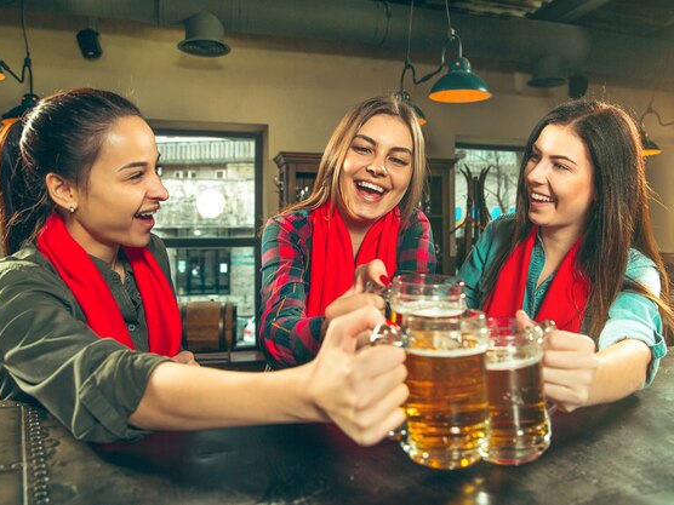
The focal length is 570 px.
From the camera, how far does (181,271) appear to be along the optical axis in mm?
5630

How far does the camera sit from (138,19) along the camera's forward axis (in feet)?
13.1

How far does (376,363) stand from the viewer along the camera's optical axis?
0.70 m

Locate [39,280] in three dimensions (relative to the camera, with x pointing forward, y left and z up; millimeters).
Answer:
(1145, 602, -56)

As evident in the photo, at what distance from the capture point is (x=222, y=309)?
9.42 feet

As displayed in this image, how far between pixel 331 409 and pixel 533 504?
283 millimetres

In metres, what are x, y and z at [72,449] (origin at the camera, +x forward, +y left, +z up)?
(0.92, 0.43, -0.32)

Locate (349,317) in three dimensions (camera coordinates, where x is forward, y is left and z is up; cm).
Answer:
(74, -2, -9)

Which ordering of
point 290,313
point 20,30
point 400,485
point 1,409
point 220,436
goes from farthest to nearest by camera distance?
point 20,30 > point 290,313 > point 1,409 > point 220,436 > point 400,485

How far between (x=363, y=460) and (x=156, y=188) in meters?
0.90

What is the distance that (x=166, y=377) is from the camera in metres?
0.87

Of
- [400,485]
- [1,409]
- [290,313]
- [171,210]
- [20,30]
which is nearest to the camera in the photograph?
[400,485]

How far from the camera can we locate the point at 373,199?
6.17 ft

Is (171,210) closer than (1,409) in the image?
No

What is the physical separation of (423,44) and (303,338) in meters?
3.84

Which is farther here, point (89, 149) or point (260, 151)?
point (260, 151)

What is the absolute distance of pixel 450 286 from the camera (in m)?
0.87

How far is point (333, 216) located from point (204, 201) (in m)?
3.91

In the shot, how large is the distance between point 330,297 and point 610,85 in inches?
226

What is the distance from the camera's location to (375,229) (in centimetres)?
198

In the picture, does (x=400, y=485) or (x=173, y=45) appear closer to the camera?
(x=400, y=485)

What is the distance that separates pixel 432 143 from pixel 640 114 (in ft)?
9.03

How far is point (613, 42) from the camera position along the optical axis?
5.17m
